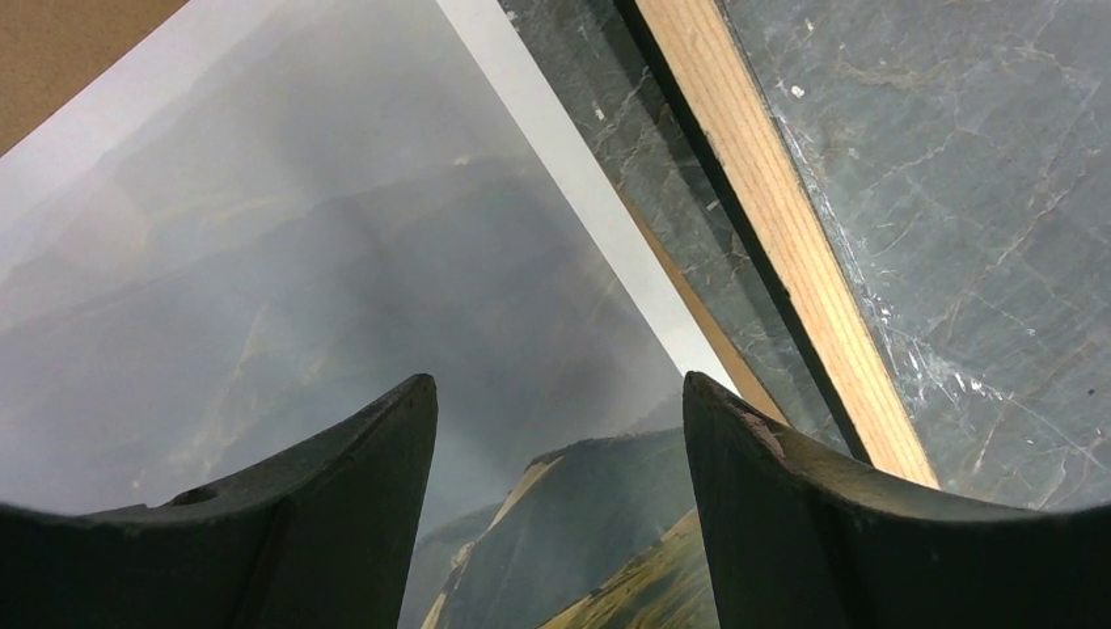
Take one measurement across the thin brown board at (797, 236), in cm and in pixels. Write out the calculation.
Actual span: about 1.6 cm
Endpoints: (767, 253), (820, 225)
Span in pixels = sqrt((820 - 767)^2 + (253 - 225)^2) = 60 px
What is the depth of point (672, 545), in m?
0.200
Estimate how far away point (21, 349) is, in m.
0.161
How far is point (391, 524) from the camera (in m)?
0.109
